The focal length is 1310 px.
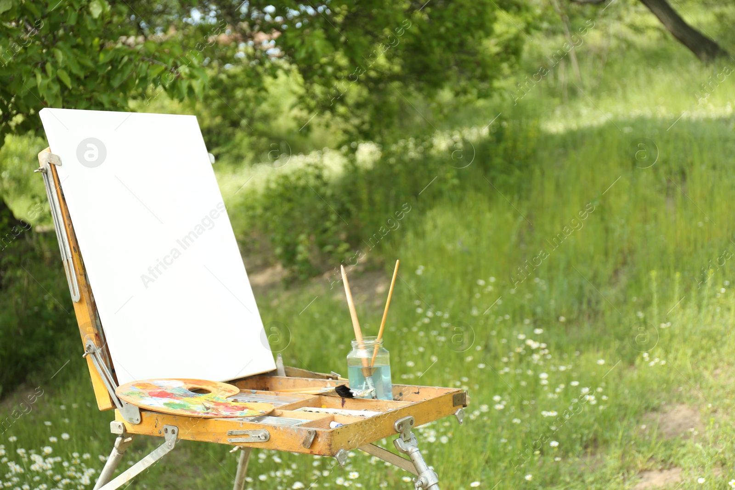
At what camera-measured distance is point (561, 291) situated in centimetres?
993

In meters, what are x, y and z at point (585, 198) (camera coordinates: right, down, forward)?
(1.90, -0.41, 11.35)

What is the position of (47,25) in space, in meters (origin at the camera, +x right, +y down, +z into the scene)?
(-1.59, -1.09, 6.49)

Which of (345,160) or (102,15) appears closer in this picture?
(102,15)

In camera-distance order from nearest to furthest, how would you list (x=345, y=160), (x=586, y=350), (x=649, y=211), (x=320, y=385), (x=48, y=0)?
(x=320, y=385) < (x=48, y=0) < (x=586, y=350) < (x=649, y=211) < (x=345, y=160)

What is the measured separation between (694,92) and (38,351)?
771 centimetres

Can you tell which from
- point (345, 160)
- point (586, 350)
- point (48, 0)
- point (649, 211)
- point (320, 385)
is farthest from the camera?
point (345, 160)

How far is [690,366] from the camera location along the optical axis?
777 cm

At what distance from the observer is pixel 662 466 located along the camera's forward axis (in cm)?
638

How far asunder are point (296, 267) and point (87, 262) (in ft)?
28.7

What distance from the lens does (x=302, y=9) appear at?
1027 centimetres

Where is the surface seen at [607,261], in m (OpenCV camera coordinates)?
(1.91, 0.13, 10.37)

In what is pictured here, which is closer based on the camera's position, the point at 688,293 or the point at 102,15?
the point at 102,15

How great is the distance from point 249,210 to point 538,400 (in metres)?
6.67

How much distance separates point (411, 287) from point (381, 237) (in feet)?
5.91

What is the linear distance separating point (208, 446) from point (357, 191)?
6.06m

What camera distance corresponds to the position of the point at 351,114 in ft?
41.8

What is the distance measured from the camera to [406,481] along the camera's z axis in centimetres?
639

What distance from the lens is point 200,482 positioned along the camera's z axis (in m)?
6.86

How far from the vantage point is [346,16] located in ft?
35.8

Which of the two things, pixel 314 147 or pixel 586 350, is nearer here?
pixel 586 350

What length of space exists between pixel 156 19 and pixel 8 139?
547 centimetres

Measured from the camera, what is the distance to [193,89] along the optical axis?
7.35 m
